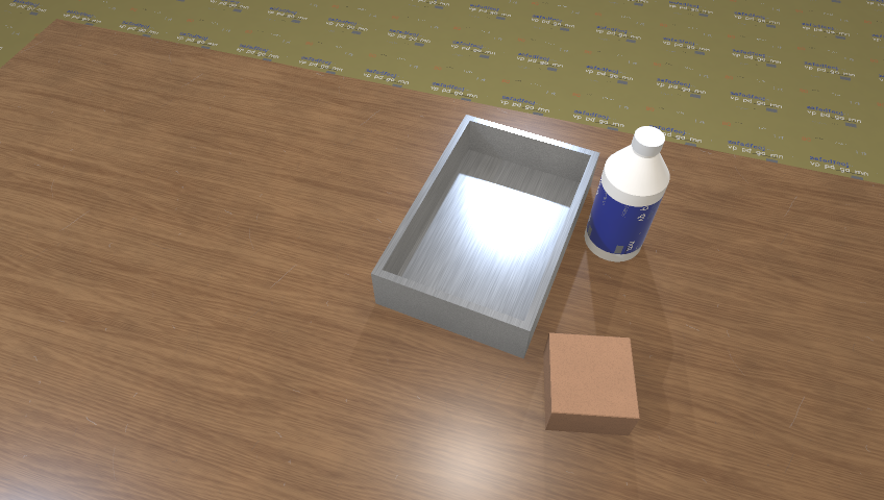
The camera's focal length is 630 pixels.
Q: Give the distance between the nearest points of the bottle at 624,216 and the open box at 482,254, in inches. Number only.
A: 0.5
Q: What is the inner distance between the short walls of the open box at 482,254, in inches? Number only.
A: 9.9
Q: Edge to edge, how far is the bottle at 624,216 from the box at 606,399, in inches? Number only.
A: 5.0
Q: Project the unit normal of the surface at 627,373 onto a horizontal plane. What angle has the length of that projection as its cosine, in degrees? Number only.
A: 90
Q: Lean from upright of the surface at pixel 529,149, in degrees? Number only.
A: 0
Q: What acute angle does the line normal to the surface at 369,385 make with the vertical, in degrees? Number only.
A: 0
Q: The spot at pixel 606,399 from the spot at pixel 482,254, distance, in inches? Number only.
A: 8.9
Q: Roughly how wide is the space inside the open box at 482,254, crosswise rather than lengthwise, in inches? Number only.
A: 6.2
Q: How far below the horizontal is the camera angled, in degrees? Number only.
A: 54
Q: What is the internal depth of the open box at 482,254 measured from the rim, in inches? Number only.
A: 2.0
